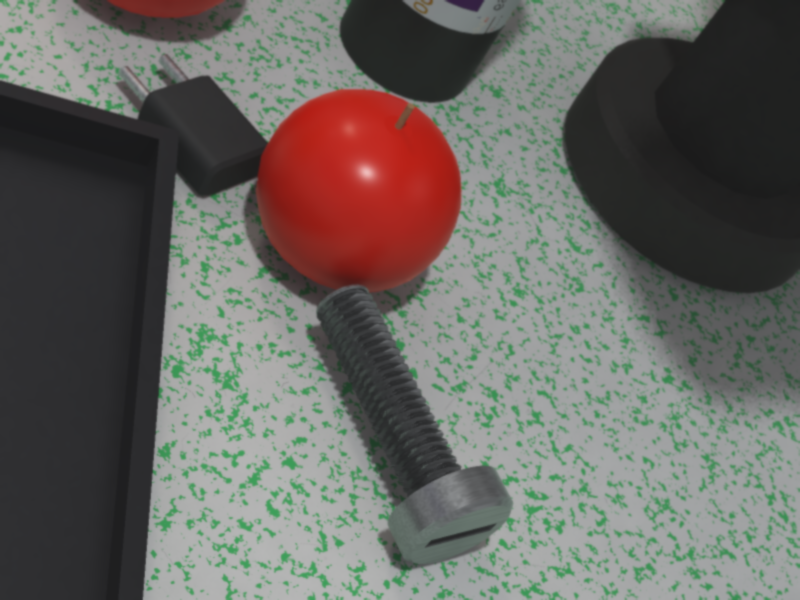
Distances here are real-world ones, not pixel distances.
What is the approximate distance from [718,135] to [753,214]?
0.119 ft

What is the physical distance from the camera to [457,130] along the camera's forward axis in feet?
1.998

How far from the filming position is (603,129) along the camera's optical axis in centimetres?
60.2

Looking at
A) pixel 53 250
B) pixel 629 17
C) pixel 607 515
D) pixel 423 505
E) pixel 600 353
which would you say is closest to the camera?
pixel 423 505

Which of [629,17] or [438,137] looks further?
[629,17]

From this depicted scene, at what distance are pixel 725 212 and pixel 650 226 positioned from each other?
0.099 ft

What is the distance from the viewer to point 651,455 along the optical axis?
540 millimetres

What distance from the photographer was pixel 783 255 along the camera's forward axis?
0.600 m

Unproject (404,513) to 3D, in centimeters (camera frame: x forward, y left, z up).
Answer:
(44.6, -0.1, -6.4)

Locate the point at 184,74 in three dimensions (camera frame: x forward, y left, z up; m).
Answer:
(0.543, 0.079, 0.083)

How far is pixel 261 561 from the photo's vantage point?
1.450 feet

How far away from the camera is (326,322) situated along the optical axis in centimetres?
48.9

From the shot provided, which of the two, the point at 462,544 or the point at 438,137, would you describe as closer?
the point at 462,544

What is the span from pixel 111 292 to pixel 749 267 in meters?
0.266

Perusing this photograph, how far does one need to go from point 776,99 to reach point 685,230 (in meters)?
0.062

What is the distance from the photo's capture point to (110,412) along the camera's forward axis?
0.448 m

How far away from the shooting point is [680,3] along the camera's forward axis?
29.52 inches
